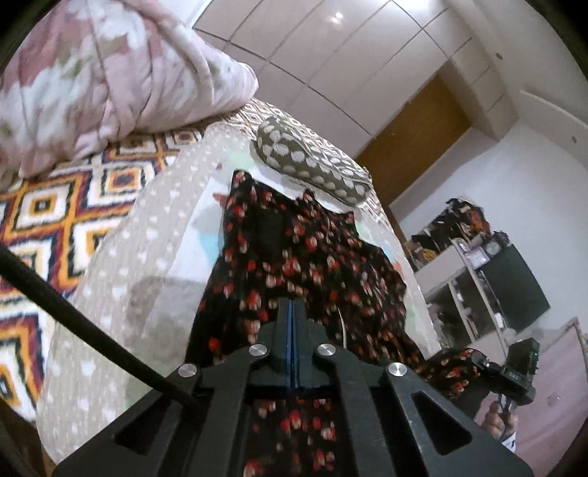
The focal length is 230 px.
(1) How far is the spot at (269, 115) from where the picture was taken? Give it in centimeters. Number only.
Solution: 103.6
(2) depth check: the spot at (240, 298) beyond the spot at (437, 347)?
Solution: no
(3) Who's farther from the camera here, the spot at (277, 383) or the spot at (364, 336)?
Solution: spot at (364, 336)
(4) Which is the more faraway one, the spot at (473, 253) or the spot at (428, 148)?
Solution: spot at (428, 148)
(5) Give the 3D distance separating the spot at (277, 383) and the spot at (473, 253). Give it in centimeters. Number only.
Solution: 252.1
